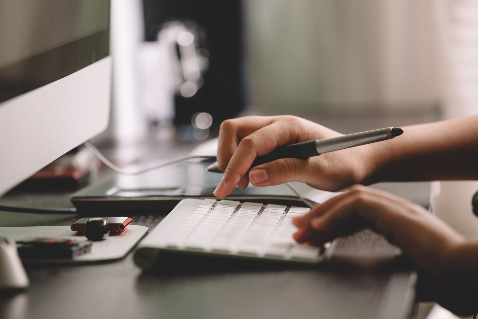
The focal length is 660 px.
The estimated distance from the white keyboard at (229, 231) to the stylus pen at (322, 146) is 11.8 cm.
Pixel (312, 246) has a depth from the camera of 43.6 cm.
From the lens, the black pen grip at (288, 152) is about 54.4 cm away.
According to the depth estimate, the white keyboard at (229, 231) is 44.9 cm from the camera.
